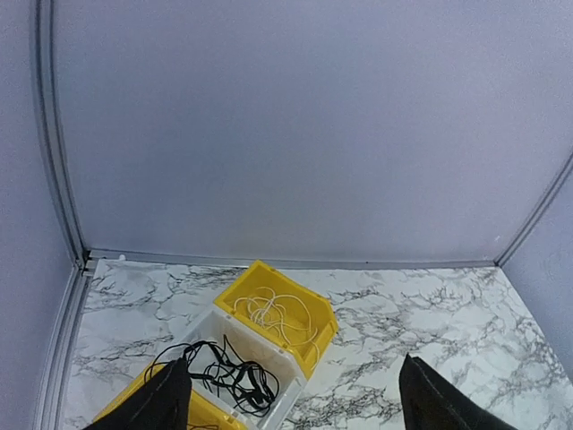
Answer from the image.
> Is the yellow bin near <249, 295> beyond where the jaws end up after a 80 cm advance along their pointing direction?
no
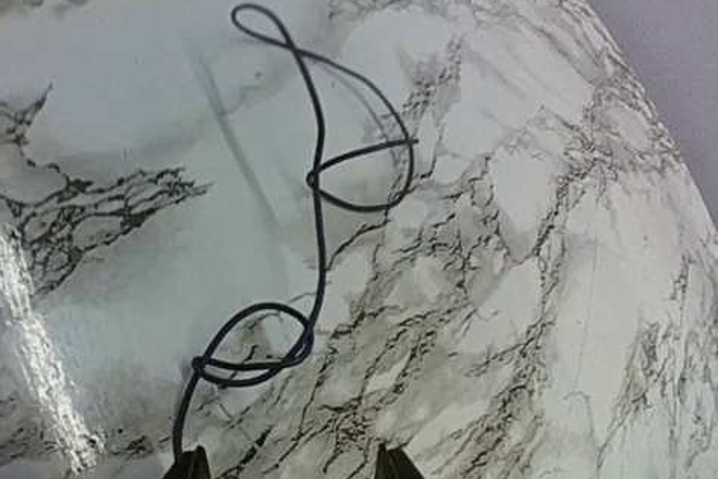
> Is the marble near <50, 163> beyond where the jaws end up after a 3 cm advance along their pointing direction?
yes
